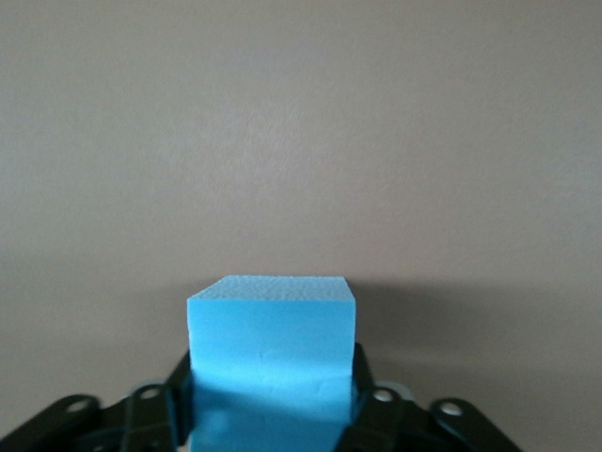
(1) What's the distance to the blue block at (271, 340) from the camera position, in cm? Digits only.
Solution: 12.6
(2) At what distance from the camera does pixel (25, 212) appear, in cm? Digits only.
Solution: 18.7
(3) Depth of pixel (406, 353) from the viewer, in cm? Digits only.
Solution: 17.8
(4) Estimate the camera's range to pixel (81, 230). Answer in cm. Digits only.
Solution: 18.6
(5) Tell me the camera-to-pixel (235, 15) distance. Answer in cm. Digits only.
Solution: 18.2
